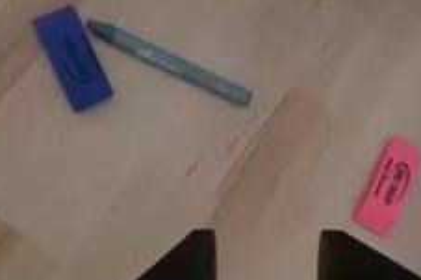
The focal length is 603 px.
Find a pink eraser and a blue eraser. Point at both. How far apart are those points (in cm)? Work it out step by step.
Pink eraser: pixel (386, 184), depth ≈ 31.6 cm
Blue eraser: pixel (69, 56), depth ≈ 28.4 cm
Gap across the image ≈ 17.1 cm
Depth gap = 31.6 - 28.4 = 3.2 cm
Distance = sqrt(gap across the image^2 + depth gap^2) = sqrt(17.1^2 + 3.2^2) = 17.4 cm
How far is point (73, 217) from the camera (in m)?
0.283
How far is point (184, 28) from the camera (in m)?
0.305
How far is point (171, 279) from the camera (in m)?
0.083
